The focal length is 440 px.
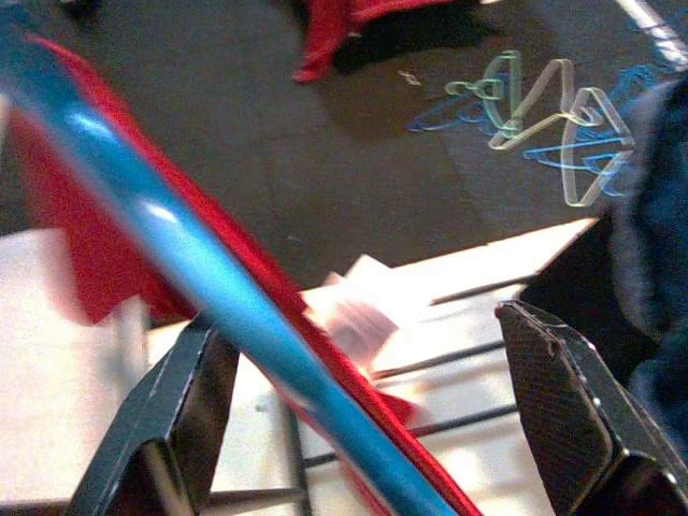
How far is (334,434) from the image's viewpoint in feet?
0.28

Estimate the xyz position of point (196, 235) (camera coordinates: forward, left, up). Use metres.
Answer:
(0.082, 0.028, 0.004)

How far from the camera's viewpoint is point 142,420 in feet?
0.23

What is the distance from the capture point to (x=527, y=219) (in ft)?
3.36

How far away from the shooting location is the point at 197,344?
8.2 centimetres

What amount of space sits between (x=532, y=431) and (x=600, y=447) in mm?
23

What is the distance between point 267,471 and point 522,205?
0.80 metres

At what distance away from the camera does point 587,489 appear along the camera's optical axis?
0.235ft

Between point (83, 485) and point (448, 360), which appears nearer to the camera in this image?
point (83, 485)

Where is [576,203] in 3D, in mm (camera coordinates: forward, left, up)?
(1032, -535, 126)

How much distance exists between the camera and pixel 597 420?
0.07 metres

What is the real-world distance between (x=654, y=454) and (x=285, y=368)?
0.06 metres

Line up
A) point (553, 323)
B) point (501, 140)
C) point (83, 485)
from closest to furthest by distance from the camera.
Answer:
point (83, 485) → point (553, 323) → point (501, 140)

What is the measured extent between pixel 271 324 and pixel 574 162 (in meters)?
1.18

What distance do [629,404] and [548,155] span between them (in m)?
1.16

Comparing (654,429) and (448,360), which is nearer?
(654,429)

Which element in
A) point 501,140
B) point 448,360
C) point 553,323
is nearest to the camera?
point 553,323

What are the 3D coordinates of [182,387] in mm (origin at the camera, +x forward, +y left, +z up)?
(73, 28, -22)

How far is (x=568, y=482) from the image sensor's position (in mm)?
77

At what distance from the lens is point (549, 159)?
1.09m

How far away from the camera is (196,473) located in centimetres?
7.5

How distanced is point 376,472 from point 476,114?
3.991ft

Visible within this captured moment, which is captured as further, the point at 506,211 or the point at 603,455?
the point at 506,211
